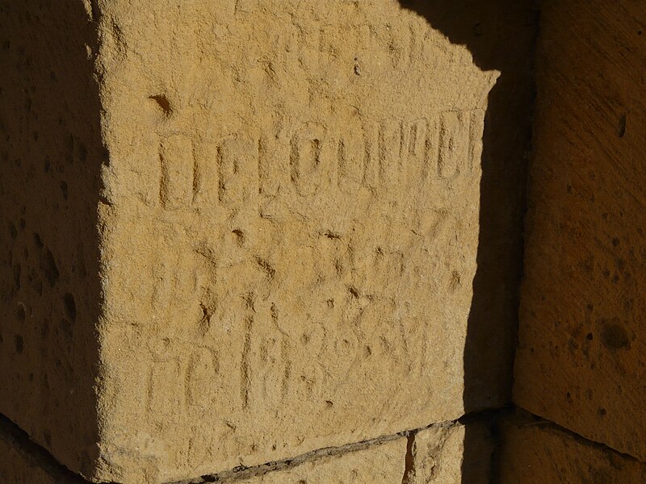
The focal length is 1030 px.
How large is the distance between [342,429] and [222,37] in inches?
41.3

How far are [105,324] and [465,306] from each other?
3.35 feet

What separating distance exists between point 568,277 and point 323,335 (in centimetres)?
68

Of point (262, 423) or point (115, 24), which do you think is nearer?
point (115, 24)

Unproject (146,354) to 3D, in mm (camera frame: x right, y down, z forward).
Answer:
(-394, 251, 2299)

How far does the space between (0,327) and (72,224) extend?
577mm

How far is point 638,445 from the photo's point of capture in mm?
2541

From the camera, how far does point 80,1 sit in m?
2.10

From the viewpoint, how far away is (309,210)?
244 centimetres

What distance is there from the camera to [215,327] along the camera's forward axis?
2377mm

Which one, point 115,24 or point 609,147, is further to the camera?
point 609,147

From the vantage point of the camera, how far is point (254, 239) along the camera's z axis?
2377mm

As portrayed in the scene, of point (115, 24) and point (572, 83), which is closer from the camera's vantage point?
point (115, 24)

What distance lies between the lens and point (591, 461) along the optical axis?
2.71 meters

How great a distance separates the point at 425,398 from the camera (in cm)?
277

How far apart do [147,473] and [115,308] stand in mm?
416

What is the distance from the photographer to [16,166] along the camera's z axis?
8.11ft

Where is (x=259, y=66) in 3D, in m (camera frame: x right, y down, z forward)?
(-0.14, -0.39, 2.30)

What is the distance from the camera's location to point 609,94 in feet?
8.29

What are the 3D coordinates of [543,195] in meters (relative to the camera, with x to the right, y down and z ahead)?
(0.59, -0.13, 2.78)

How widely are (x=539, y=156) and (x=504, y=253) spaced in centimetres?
28
